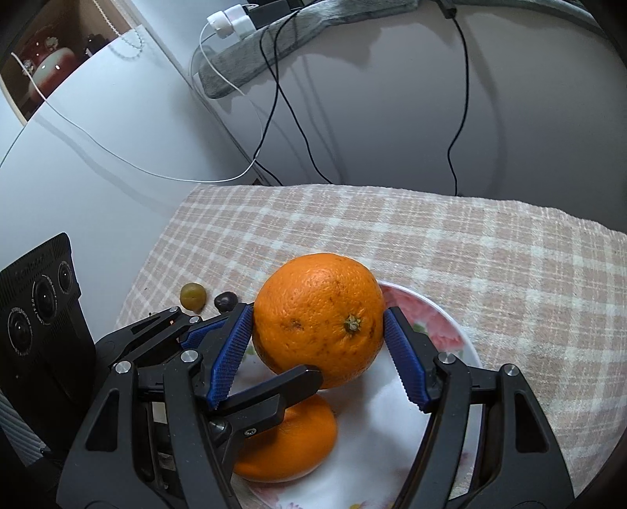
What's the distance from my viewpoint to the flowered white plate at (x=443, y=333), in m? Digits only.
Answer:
0.118
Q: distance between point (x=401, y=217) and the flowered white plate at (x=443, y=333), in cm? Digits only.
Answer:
11.9
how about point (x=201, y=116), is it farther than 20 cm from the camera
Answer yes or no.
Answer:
Yes.
